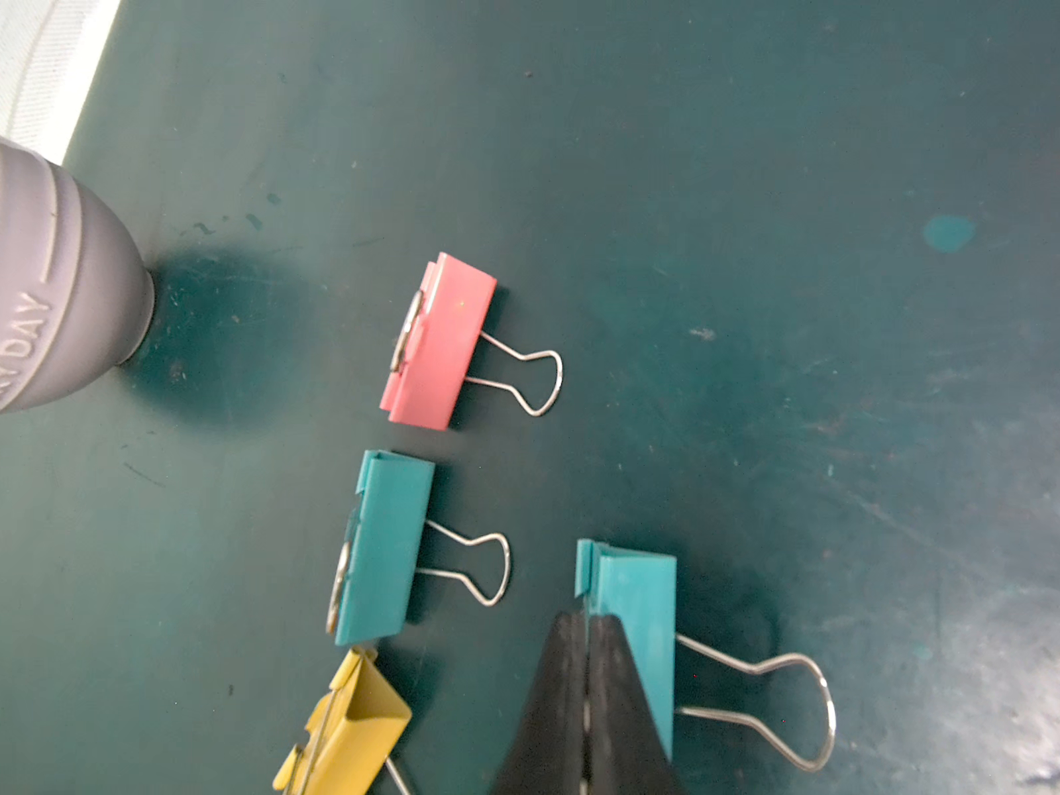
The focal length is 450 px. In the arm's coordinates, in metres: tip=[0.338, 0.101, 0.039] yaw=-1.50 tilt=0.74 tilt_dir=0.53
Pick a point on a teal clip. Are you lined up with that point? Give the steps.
Teal clip: pixel (636, 605)
Spot straight below the gripper: (619, 605)
Error right in the picture ≈ 0.014 m
Error up in the picture ≈ 0.008 m
Picture right, in the arm's axes = (cos(yaw), sin(yaw)) = (cos(-1.50), sin(-1.50)) = (0.071, -0.997)
Picture up, in the arm's axes = (-sin(yaw), cos(yaw)) = (0.997, 0.071)
Move = error right × picture right + error up × picture up = 0.014 × (0.071, -0.997) + 0.008 × (0.997, 0.071) = (0.009, -0.013) m
Goal = tip + move = (0.338, 0.101) + (0.009, -0.013) = (0.347, 0.088) m
Length of the move = √(0.009² + (-0.013)²) = 0.016 m
Lined up (within 0.02 m)? 0.016 < 0.02, so yes
